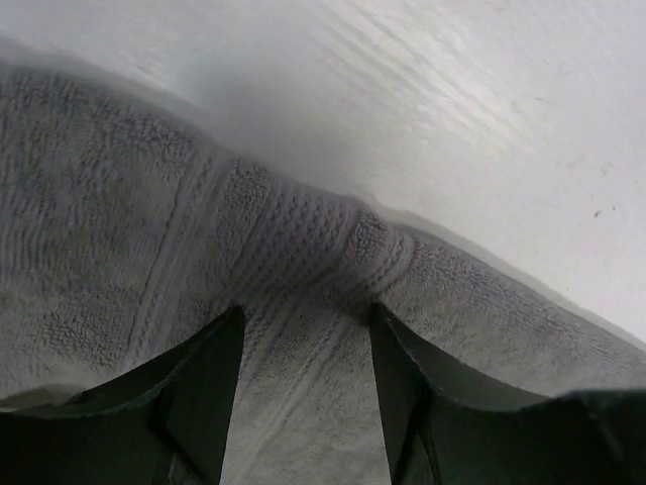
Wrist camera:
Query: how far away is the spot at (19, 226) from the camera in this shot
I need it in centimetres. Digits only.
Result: 11.5
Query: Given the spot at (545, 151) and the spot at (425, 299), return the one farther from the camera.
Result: spot at (425, 299)
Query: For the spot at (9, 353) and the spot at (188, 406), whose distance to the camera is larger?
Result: spot at (9, 353)
